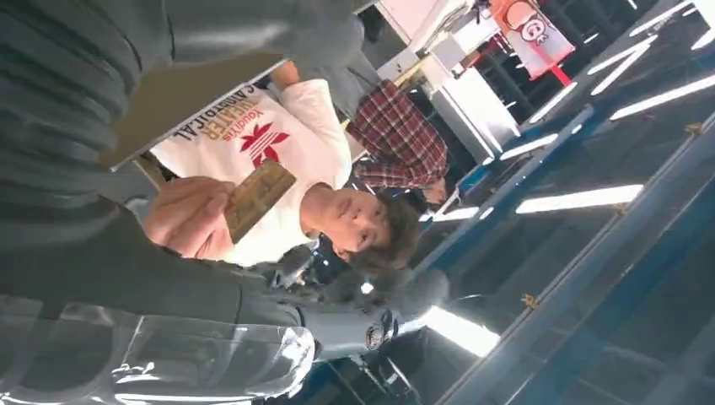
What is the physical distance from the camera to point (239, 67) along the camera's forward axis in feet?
1.024

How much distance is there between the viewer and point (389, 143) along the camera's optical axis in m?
2.097

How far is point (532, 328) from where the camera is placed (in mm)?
2284

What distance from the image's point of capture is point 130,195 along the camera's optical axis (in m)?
3.013

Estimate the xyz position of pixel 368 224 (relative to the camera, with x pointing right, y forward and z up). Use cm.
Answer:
(2.1, 79.3, -4.2)

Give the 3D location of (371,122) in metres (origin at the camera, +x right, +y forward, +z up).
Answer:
(0.075, 2.088, 0.473)

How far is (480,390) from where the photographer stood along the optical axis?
2.231 metres

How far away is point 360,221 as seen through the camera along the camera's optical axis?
0.792 metres

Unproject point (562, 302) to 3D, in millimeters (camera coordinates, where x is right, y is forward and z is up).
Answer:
(1300, 2303, -617)

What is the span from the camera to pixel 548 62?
0.649 m

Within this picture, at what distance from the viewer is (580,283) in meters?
2.317

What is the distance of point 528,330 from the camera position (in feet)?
7.480
